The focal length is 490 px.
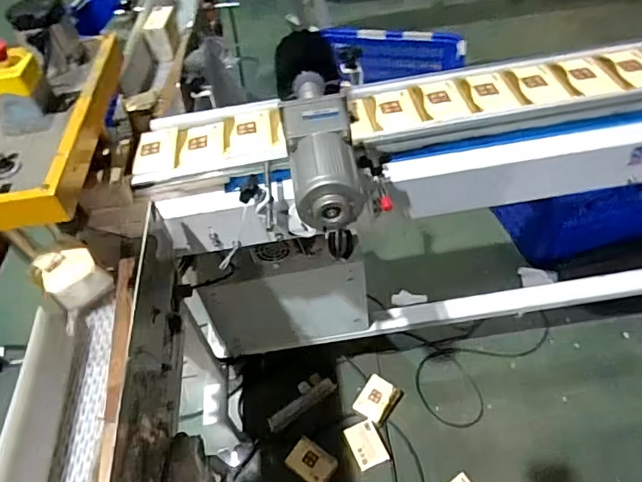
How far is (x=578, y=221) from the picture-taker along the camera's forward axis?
1562 mm

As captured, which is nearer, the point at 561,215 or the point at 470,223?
the point at 561,215

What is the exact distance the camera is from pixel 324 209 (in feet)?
1.967

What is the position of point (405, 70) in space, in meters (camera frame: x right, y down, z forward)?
(0.366, -0.738, 2.123)

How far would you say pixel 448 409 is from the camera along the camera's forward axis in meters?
1.434

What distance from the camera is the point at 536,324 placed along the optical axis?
1.574 meters

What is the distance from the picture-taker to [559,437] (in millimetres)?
1341

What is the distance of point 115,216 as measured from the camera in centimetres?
82.2

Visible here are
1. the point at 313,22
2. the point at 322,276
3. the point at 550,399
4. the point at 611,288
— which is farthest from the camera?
the point at 313,22

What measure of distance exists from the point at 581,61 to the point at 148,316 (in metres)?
0.849

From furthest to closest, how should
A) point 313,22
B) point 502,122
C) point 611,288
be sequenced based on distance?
point 313,22 > point 611,288 > point 502,122

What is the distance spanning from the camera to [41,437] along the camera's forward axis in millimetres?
615

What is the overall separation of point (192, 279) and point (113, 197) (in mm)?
399

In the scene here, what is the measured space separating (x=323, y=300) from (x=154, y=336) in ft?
1.928

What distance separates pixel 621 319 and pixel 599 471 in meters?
0.509

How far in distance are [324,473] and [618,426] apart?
0.801m

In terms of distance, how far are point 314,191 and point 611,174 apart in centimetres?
57.9

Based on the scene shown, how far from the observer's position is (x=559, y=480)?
1269 millimetres

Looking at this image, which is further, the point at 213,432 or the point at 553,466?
the point at 213,432

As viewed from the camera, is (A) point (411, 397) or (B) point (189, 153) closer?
(B) point (189, 153)

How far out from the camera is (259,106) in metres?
0.904

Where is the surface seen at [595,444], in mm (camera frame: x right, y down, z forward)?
(735, 544, 1311)

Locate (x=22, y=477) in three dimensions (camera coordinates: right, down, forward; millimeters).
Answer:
(-351, 278, 575)
